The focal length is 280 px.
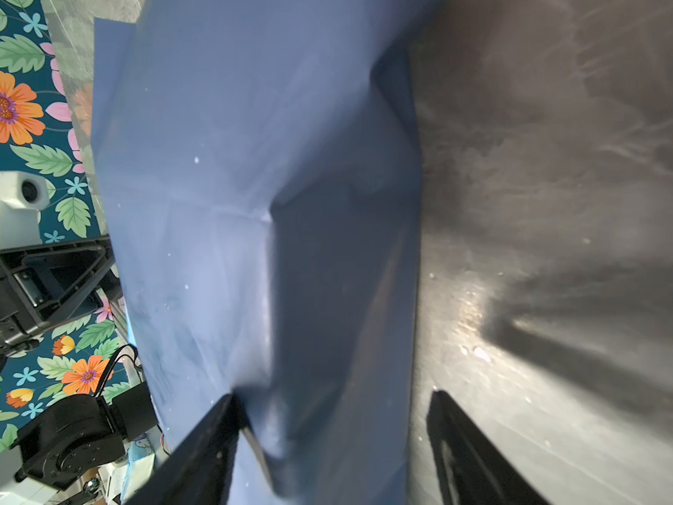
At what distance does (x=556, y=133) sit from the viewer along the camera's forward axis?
8.1cm

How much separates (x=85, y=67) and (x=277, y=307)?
0.483 m

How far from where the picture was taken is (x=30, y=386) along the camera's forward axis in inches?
22.46

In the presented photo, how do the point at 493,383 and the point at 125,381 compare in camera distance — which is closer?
the point at 493,383

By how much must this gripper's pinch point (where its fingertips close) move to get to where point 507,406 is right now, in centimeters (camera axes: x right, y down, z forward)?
(6.8, 0.9, 1.7)

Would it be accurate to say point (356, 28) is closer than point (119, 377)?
Yes

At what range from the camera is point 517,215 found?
0.093 m

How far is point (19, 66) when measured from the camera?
0.464 meters

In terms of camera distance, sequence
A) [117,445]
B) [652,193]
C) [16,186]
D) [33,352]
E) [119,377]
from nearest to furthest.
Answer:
1. [652,193]
2. [16,186]
3. [117,445]
4. [33,352]
5. [119,377]

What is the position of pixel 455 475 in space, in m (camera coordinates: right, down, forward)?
(0.033, 0.058, 0.080)

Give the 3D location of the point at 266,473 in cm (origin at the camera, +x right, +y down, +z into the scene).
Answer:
(-2.1, 6.1, 8.5)

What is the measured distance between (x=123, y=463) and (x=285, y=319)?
0.894m

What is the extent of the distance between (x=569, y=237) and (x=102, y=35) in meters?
0.203

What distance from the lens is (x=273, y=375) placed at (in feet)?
0.233

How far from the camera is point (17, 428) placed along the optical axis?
570mm

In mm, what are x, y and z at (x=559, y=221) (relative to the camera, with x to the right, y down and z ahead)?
(68, -9, 87)

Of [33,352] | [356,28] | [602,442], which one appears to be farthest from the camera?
[33,352]

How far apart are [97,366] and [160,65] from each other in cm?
81.5

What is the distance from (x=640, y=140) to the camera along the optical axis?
0.234 ft

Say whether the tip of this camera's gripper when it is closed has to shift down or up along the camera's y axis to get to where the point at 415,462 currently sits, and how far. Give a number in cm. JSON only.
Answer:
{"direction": "down", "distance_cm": 5.5}

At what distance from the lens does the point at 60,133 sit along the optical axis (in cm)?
51.8

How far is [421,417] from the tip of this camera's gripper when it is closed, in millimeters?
69

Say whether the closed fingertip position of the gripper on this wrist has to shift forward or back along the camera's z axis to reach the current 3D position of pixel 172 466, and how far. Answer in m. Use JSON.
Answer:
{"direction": "back", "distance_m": 0.033}

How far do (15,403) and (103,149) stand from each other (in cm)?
76.9

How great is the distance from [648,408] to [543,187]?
0.225 ft

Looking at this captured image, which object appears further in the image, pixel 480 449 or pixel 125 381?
pixel 125 381

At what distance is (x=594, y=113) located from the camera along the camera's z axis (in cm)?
7.5
